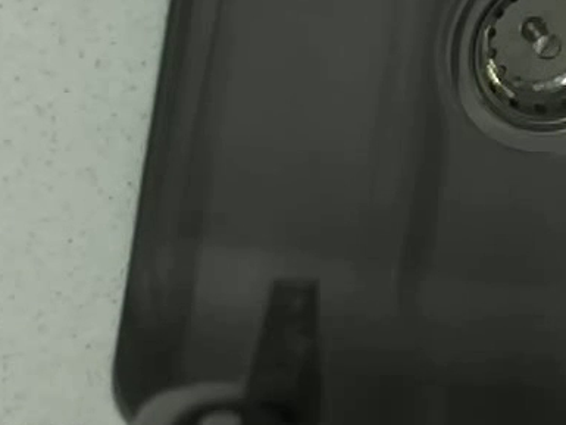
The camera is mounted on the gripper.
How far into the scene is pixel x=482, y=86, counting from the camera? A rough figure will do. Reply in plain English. 56 centimetres, roughly.
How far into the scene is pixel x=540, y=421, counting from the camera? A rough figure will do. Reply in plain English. 57 centimetres, roughly.
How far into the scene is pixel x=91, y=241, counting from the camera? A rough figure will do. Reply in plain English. 42 centimetres, roughly.
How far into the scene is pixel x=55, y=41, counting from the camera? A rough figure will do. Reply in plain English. 38 centimetres, roughly.
